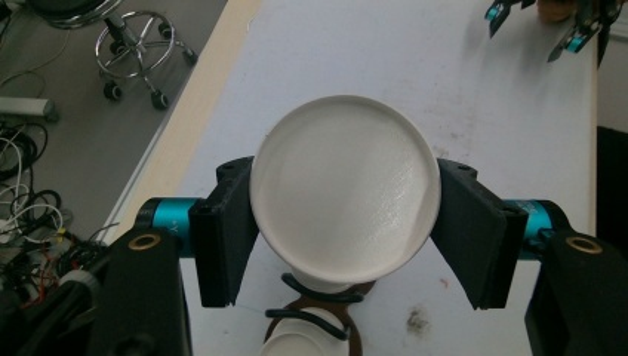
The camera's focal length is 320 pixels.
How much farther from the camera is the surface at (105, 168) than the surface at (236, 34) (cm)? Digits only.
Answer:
66.8
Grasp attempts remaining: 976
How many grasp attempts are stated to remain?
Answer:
There are 976 grasp attempts remaining.
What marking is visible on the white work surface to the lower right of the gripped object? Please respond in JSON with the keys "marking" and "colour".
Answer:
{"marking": "smudged spot", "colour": "dark grey"}
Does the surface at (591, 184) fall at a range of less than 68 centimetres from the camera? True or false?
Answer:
True.
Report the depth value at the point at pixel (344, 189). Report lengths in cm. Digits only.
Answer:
9.0
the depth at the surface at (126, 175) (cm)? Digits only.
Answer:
118.0
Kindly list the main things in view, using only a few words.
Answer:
Gripper jaws, round pale object, white table, wheeled stool, cables.
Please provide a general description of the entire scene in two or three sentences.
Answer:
A pair of black gripper jaws with teal sections holds a round, pale object above a white work surface. Further pale items with black loops lie on something brown beneath it, and part of another gripper is visible at the upper right. To the left, a wheeled stool and a tangle of cables can be seen on the floor.
